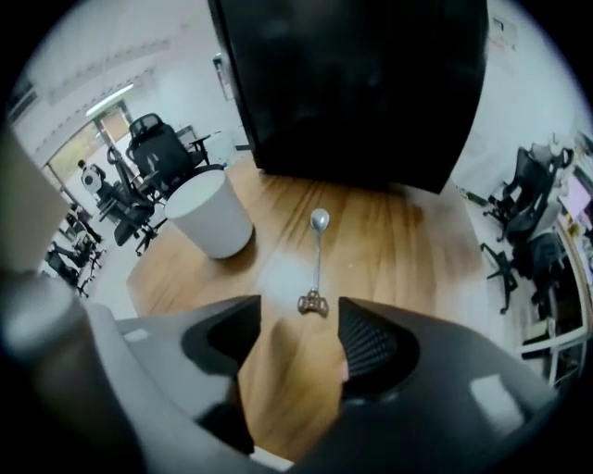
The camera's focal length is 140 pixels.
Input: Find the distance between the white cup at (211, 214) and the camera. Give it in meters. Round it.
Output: 0.13 meters
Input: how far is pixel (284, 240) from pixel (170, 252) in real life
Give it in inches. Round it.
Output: 9 inches
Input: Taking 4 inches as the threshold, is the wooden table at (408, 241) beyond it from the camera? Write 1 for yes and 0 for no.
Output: 1
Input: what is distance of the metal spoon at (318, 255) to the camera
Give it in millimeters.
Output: 174 millimeters
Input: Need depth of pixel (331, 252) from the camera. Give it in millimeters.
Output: 174 millimeters
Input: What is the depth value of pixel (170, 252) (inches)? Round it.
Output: 8 inches
